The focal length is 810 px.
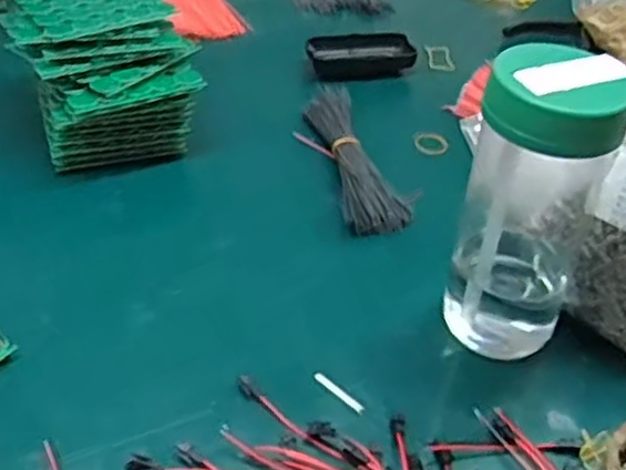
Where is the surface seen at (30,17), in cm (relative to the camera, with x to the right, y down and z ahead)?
(-22.7, -17.6, 65.2)

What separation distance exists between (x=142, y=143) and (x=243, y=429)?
0.973 ft

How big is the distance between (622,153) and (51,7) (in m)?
0.465

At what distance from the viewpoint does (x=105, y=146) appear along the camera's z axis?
0.682 meters

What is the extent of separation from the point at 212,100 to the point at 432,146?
0.730 feet

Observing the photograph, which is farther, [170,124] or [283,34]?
[283,34]

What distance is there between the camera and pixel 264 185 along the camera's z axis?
0.680 metres

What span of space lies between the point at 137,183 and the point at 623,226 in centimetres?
38.4

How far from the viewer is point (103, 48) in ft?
2.160

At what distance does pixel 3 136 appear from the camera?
73.5 centimetres

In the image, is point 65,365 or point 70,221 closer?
point 65,365

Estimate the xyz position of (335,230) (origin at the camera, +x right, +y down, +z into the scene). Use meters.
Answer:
(0.018, -0.004, 0.645)

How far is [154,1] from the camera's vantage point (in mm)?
690

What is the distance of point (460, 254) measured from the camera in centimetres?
55.1

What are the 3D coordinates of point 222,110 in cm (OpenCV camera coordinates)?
(-8.8, -12.2, 78.7)

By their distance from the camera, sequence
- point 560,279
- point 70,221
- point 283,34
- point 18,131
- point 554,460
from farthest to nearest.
point 283,34 → point 18,131 → point 70,221 → point 560,279 → point 554,460

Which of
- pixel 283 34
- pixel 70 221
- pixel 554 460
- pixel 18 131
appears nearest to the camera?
pixel 554 460

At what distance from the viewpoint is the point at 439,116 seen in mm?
811

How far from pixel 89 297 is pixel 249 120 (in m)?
0.268

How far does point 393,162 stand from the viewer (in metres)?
0.737

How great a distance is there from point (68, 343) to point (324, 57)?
43.4 cm

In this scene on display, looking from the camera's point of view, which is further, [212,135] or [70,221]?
[212,135]

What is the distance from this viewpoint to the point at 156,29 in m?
0.671
